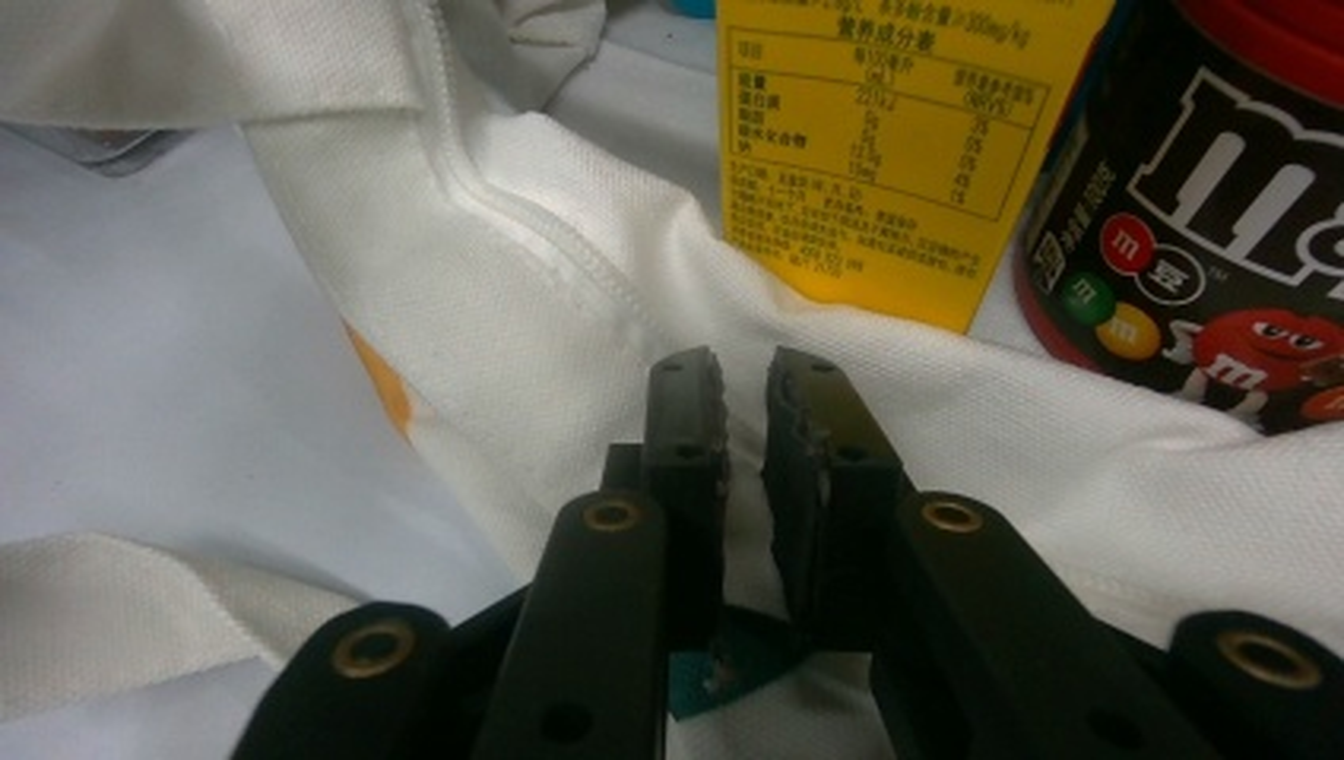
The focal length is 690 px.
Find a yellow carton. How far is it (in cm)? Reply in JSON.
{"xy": [885, 144], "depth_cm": 8.6}
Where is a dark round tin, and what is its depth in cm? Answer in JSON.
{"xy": [1206, 223], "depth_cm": 8.9}
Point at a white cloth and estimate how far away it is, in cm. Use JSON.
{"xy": [524, 286], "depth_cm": 10.3}
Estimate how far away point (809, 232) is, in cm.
10.2
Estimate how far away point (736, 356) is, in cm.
10.4
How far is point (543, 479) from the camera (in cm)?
10.4
